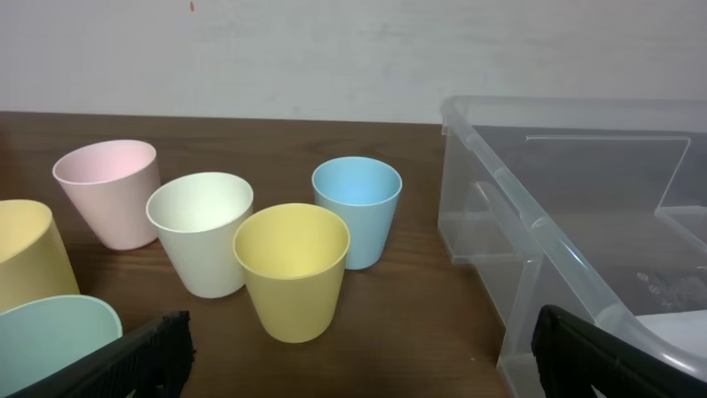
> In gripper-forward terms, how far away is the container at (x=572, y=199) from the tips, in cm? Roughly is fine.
30
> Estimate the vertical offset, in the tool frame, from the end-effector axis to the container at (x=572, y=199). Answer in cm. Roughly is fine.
11 down
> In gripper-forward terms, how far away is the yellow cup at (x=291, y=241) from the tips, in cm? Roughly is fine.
17
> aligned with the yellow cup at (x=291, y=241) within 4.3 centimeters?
Nope.
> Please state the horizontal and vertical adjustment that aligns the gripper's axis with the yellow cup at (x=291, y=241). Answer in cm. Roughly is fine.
5 to the left, 8 down
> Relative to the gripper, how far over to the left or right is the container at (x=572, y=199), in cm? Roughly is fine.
25 to the right
